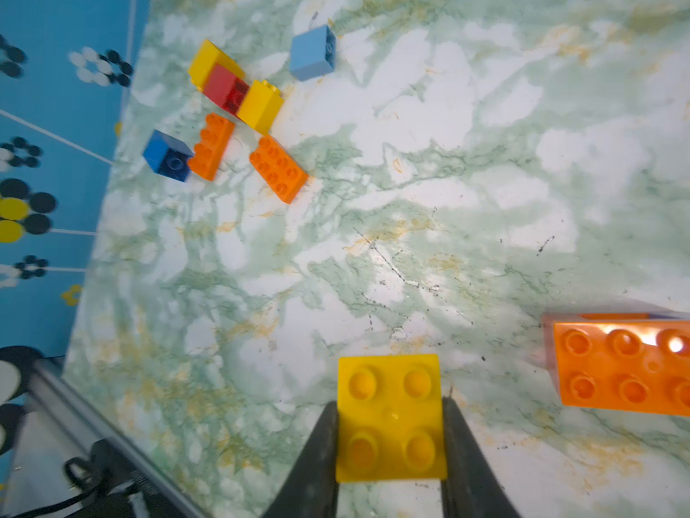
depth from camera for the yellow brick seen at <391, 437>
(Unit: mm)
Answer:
Looking through the camera, the yellow brick seen at <391, 437> is about 86 mm away.
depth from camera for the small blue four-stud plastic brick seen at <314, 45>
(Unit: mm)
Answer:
Looking through the camera, the small blue four-stud plastic brick seen at <314, 45> is about 262 mm away.
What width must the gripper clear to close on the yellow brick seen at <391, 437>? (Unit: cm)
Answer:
Edge to edge, the yellow brick seen at <391, 437> spans 3.1 cm.
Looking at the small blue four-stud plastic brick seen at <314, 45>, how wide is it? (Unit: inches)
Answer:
The physical width of the small blue four-stud plastic brick seen at <314, 45> comes out to 1.7 in.
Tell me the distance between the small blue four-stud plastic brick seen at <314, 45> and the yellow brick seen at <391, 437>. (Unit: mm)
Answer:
The actual distance between the small blue four-stud plastic brick seen at <314, 45> and the yellow brick seen at <391, 437> is close to 294 mm.
